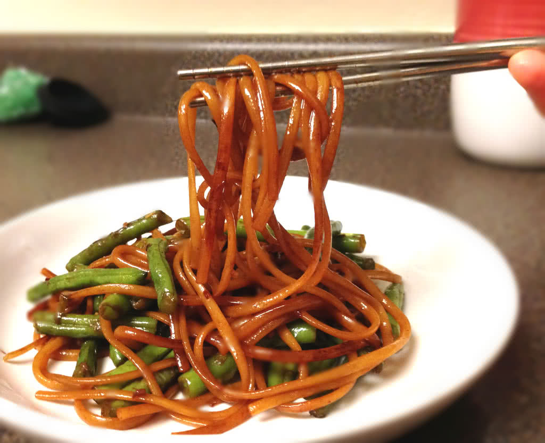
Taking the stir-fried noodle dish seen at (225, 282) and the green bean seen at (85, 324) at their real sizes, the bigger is the stir-fried noodle dish.
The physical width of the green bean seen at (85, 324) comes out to 1.0 cm.
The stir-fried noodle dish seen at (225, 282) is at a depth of 33.2 cm.
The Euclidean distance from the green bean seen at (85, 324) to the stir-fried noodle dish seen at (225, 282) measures 6.5 cm.
